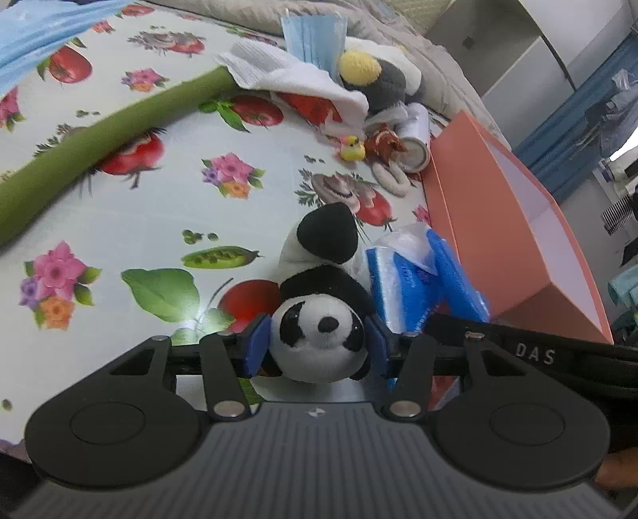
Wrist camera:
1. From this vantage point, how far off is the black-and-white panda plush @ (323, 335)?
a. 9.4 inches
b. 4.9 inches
b. 4.9 inches
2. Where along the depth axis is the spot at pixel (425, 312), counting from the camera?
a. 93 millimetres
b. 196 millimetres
b. 196 millimetres
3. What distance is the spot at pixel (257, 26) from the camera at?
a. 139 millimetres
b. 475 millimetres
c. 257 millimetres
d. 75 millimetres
b. 475 millimetres
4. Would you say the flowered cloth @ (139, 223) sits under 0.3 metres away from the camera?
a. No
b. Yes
b. Yes
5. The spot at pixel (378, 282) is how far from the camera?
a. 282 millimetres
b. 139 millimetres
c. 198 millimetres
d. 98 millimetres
c. 198 millimetres
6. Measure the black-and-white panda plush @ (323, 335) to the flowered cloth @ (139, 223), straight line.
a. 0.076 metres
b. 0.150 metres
b. 0.150 metres
